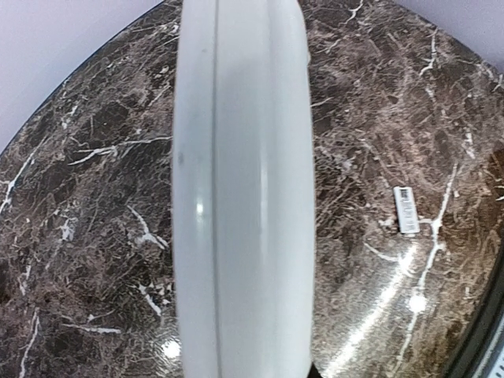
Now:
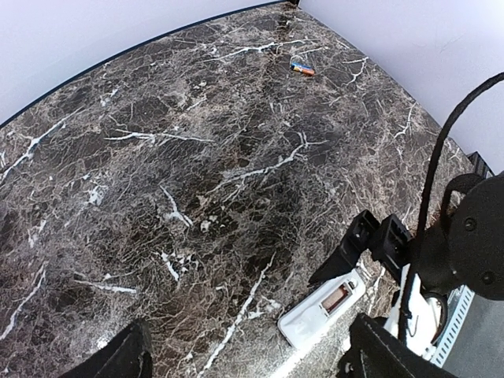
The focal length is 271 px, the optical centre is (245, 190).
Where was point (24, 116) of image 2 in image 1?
[0, 161]
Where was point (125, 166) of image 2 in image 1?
[91, 191]
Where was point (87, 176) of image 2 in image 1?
[58, 211]
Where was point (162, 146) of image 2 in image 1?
[125, 157]
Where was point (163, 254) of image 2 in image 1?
[140, 287]
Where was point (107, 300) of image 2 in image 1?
[95, 342]
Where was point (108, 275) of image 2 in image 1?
[91, 316]
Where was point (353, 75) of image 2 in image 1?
[352, 10]
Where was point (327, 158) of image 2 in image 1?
[334, 121]
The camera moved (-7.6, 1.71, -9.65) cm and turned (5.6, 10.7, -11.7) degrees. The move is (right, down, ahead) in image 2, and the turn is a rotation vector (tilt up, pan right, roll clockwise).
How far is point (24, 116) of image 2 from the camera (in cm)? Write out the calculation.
Same point in image 1: (0, 161)
Lens distortion: too large to triangulate
Depth ≈ 35.6 cm
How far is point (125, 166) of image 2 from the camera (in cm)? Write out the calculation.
Same point in image 1: (91, 191)
Lens distortion: too large to triangulate
Depth ≈ 35.9 cm
